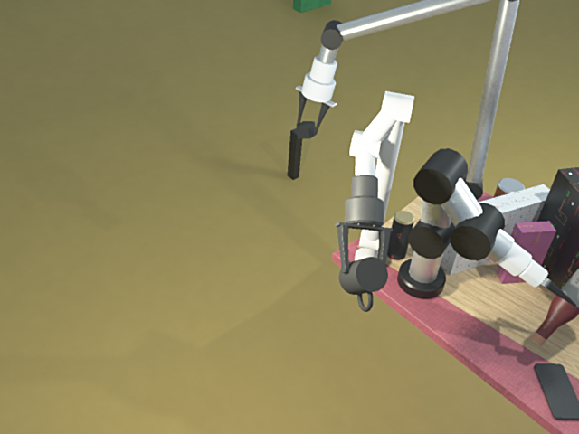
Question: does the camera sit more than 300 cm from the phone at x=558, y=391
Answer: no

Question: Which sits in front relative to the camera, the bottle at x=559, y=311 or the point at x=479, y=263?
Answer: the bottle at x=559, y=311

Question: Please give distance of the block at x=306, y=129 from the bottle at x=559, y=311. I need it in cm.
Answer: roughly 80 cm

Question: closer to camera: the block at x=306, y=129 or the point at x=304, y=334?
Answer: the block at x=306, y=129

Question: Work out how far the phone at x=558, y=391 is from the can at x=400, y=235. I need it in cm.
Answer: roughly 51 cm

